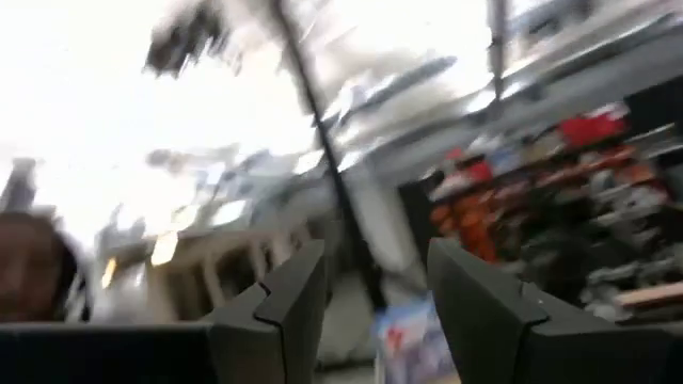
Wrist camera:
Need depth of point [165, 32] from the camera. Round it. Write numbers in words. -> Two hundred sixty centimetres
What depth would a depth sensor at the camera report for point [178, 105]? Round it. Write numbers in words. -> Three hundred sixteen centimetres
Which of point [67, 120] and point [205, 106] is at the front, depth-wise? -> Point [67, 120]
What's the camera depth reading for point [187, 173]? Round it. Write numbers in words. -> Three hundred seventy-six centimetres
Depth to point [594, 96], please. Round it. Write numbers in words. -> Four hundred centimetres
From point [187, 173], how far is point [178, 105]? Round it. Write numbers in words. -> Eighty-six centimetres
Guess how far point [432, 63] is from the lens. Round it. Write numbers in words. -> Three hundred seventy-six centimetres
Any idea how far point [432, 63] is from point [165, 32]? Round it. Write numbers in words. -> Two hundred sixty centimetres
